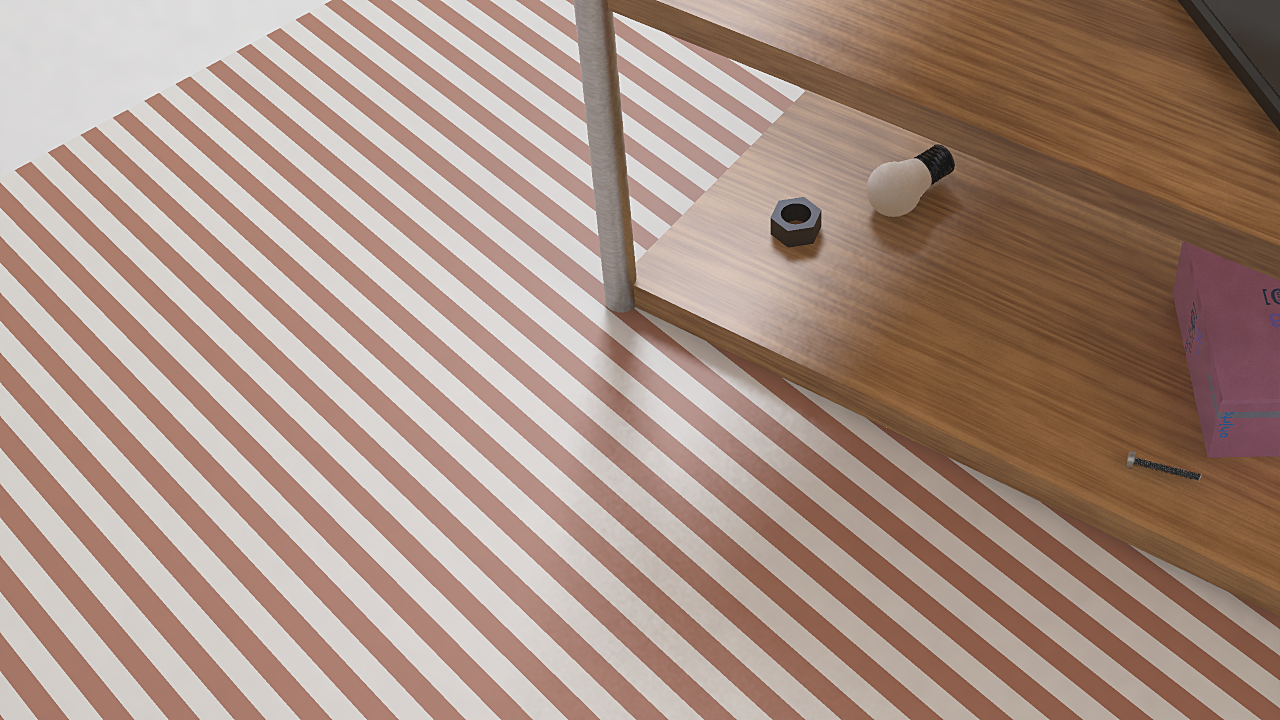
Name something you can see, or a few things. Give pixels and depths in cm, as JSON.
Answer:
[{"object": "bolt", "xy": [1160, 467], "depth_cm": 62.1}]

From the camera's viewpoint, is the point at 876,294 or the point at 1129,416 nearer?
the point at 1129,416

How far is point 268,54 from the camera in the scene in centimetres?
81.6

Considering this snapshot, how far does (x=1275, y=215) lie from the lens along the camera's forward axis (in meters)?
0.51

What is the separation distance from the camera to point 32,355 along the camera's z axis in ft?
2.32

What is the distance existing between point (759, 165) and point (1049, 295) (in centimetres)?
12.1

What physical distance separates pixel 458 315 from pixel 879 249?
0.498ft

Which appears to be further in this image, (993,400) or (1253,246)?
(993,400)

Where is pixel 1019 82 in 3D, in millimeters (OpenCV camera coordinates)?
(107, -78, 554)

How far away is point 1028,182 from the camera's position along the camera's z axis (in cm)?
71.8

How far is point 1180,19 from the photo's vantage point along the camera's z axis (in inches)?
22.39

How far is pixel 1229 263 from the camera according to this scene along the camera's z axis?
25.41 inches

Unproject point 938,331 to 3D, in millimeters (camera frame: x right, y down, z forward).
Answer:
(101, -10, 671)

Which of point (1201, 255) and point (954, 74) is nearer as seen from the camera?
point (954, 74)

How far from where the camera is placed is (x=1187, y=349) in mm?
652

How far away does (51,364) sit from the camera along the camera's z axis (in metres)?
0.70

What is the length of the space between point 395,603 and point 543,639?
0.164 feet

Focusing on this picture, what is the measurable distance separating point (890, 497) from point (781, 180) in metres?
0.14
